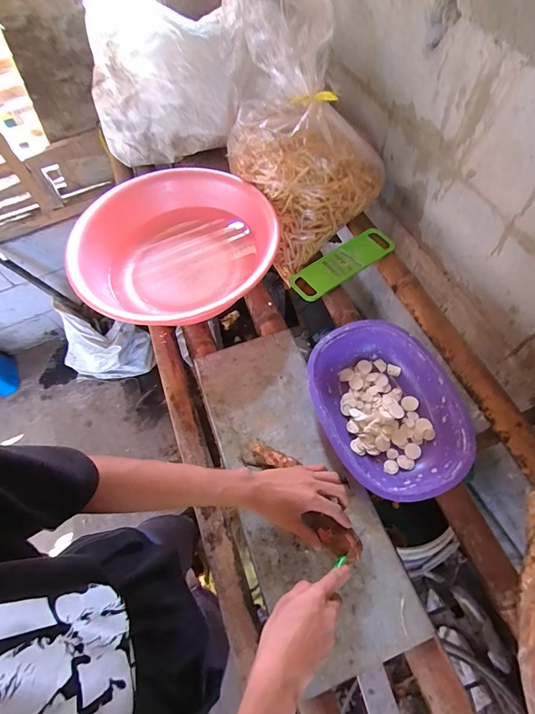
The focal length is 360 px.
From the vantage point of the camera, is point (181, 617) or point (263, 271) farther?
point (263, 271)

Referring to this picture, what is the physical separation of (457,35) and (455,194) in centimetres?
25.2

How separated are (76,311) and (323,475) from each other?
1359mm

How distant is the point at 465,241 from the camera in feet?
2.430

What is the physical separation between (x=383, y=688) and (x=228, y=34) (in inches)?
56.38

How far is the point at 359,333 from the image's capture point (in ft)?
2.179

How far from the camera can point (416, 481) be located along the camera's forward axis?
0.572m

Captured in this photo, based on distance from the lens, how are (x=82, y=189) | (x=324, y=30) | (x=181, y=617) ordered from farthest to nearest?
(x=82, y=189), (x=324, y=30), (x=181, y=617)

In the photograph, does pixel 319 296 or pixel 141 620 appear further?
pixel 319 296

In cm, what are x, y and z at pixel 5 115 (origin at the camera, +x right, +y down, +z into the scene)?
(-85.0, -78.5, 116.2)

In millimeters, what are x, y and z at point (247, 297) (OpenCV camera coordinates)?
(-44, -130, 783)

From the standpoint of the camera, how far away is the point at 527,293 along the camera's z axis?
63.8 cm

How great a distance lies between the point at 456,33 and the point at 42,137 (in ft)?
4.022

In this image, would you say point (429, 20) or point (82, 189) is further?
point (82, 189)

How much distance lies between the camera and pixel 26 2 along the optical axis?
3.019 feet

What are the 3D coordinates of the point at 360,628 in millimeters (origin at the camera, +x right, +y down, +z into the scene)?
(127, 372, 492)

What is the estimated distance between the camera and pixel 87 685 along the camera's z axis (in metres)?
0.296

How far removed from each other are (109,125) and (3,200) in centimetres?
64.5

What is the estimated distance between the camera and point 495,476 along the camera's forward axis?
0.964 metres

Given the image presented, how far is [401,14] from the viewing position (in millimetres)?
693

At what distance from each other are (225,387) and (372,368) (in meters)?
0.280

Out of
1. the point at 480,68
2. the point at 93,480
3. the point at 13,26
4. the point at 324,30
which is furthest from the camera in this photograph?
the point at 13,26

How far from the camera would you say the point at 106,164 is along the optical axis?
1.297 metres
